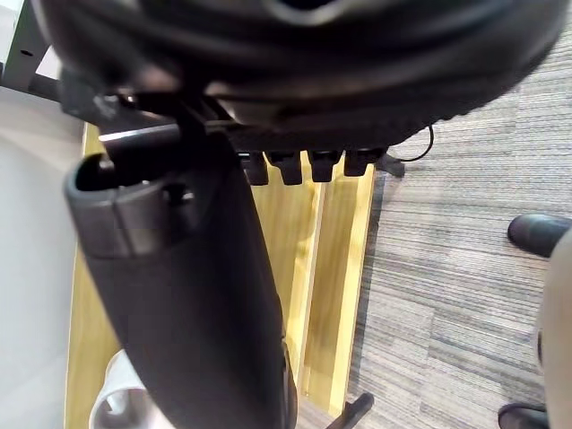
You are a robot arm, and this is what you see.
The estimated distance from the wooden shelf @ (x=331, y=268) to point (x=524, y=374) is 14 in.
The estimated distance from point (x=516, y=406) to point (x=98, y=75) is 26 in.
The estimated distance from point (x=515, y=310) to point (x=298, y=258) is 15 in.
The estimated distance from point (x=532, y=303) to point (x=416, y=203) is 10 in.
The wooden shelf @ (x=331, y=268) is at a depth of 22 in.
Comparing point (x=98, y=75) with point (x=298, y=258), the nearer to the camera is point (x=98, y=75).
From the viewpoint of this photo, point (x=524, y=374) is 17 in away.
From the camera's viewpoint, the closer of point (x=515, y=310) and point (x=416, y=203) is point (x=515, y=310).
